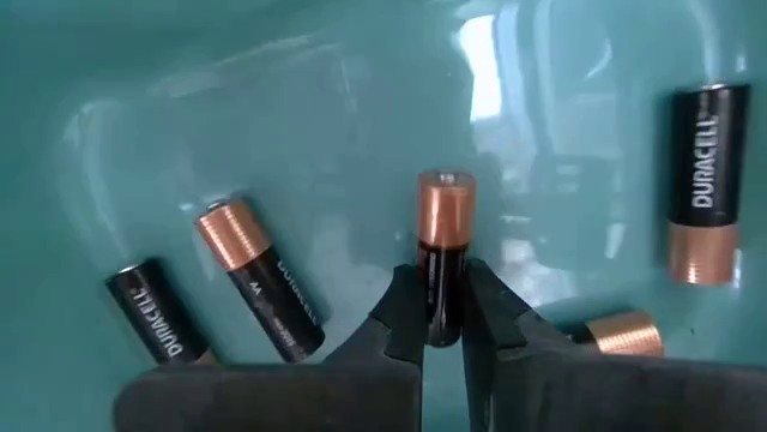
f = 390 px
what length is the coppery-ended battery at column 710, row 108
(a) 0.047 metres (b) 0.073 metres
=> a
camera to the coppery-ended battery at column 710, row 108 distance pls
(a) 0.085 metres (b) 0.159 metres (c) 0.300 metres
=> a
